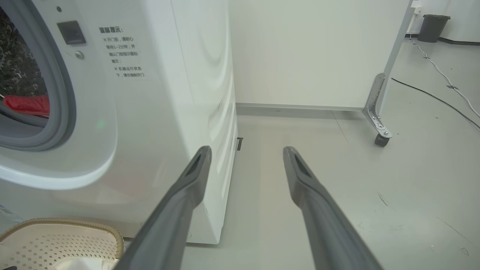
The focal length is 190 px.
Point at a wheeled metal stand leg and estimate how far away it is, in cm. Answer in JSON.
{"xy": [384, 136], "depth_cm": 64.9}
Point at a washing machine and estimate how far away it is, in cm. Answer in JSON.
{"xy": [130, 55], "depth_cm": 16.2}
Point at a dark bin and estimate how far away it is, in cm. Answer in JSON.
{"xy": [434, 23], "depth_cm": 191.5}
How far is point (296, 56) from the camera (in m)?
0.666
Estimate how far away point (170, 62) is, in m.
0.178
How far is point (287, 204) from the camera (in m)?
0.507
